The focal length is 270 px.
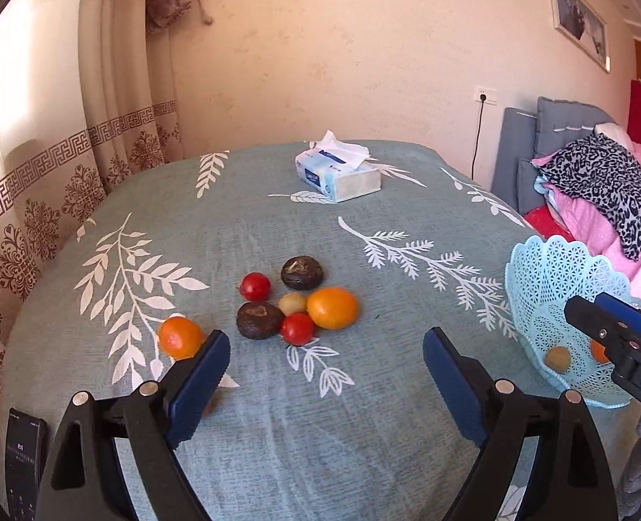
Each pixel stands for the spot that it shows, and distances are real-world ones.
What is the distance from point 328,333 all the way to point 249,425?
105 millimetres

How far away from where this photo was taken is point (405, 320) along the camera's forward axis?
0.238m

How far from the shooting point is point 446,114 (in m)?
1.128

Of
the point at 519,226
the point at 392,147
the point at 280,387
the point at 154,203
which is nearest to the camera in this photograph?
the point at 280,387

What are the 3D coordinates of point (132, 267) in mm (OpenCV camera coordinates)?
(-245, 10, 293)

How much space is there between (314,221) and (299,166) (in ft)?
0.475

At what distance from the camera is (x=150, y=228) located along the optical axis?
359 mm

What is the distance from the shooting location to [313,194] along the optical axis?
425 millimetres

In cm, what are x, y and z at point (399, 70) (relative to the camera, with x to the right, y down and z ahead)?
(35.6, -86.0, 97.4)

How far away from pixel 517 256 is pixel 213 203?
429 millimetres

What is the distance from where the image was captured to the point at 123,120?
560 millimetres

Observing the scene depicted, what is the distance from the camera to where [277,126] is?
1.055m

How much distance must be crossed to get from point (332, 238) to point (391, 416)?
8.68 inches

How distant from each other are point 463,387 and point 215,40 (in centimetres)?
125.1

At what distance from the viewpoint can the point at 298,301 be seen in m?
0.232

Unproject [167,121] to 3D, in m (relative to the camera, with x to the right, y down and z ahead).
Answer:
(-0.621, -0.557, 0.868)

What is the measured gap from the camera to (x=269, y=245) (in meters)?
0.326

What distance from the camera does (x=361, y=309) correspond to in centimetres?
25.0

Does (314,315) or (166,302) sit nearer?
(314,315)

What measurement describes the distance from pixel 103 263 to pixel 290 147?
1.399ft

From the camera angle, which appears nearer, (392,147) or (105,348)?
(105,348)

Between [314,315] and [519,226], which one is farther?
[519,226]

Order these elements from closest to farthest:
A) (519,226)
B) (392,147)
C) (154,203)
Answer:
(519,226) → (154,203) → (392,147)
